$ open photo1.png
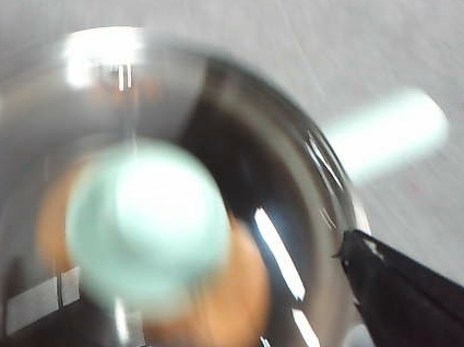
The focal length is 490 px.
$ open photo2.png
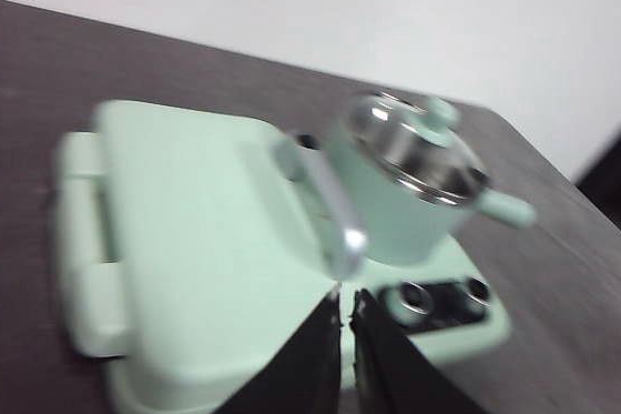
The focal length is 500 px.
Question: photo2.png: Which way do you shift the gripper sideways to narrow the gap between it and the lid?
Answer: Right

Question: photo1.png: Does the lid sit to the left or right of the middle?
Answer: Left

